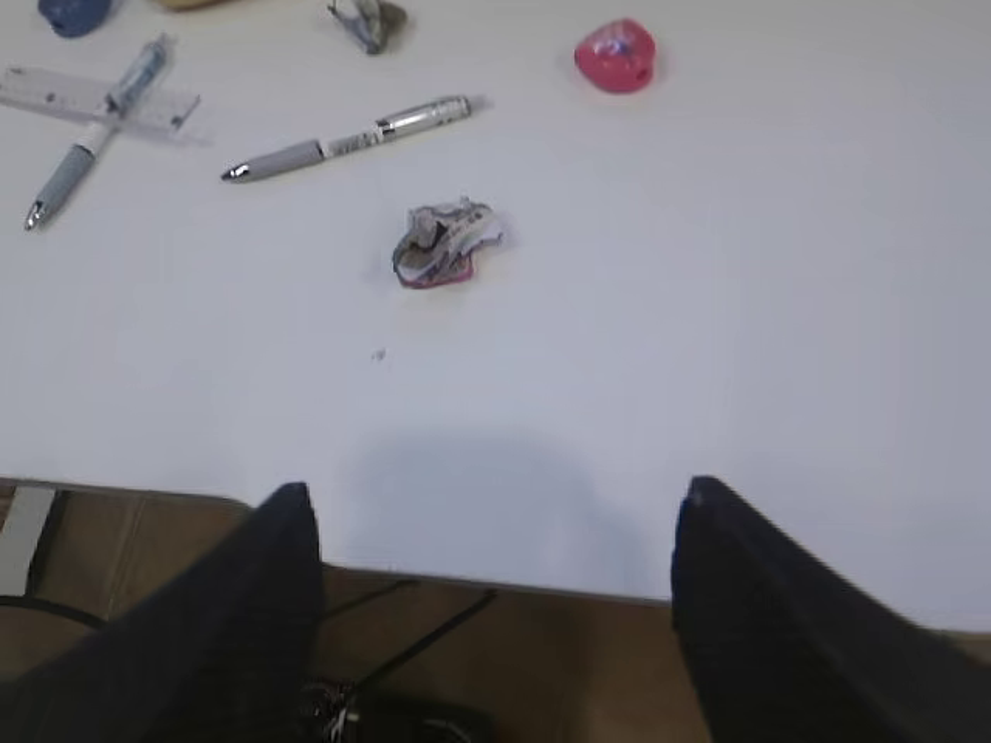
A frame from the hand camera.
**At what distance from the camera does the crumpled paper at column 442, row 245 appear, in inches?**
13.9 inches.

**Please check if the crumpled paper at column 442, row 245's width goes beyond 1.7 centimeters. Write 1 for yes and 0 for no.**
1

